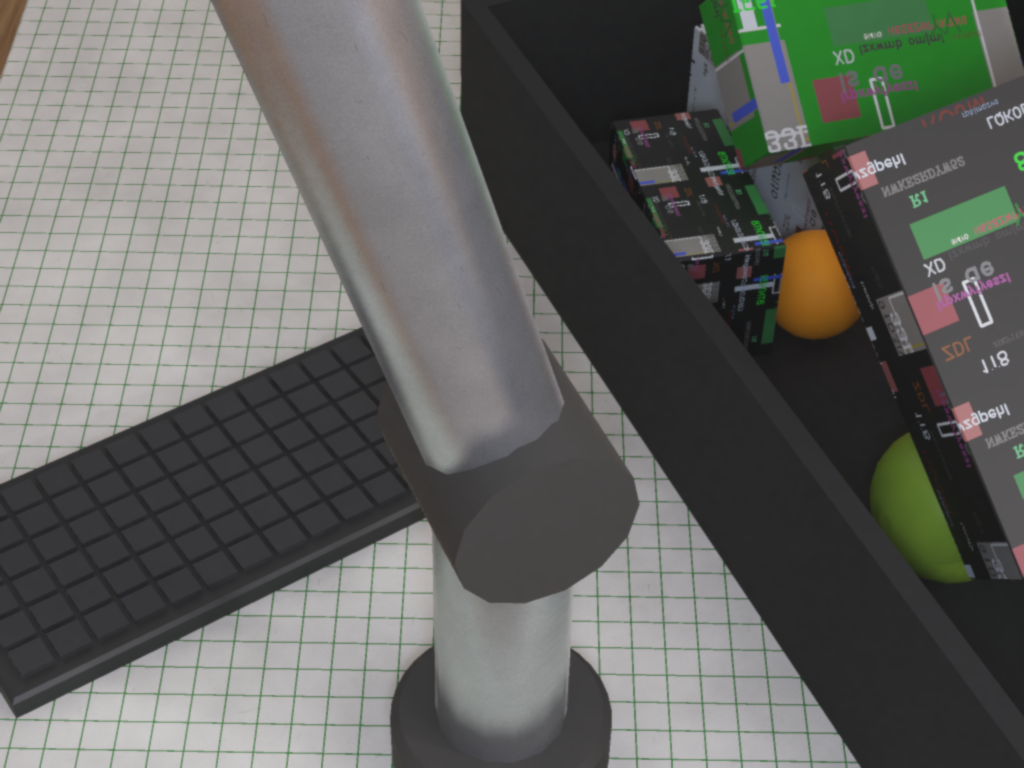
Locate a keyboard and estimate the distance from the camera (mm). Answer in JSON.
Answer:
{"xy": [192, 518], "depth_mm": 946}

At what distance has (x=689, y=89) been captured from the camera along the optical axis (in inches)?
45.50

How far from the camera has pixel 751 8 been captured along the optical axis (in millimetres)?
1024

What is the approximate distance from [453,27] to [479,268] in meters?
0.69

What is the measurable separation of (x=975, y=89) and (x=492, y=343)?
50.9cm

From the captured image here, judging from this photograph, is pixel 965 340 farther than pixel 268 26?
Yes

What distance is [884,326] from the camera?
0.86m

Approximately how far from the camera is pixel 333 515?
0.95 m

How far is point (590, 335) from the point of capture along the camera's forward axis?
104.3 cm

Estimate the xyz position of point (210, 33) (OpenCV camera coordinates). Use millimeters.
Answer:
(-200, -232, 1278)

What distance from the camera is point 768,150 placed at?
1015mm

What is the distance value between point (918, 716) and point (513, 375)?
0.842ft

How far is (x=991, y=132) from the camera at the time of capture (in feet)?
2.77

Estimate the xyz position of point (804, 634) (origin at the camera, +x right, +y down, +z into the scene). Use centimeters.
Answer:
(13.4, 11.5, 88.5)

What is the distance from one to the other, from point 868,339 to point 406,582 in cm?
30.4

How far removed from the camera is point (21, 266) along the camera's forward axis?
1.11 meters

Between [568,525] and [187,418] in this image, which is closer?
[568,525]

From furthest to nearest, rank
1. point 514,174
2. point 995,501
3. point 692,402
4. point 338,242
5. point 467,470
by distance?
point 514,174 → point 692,402 → point 995,501 → point 467,470 → point 338,242
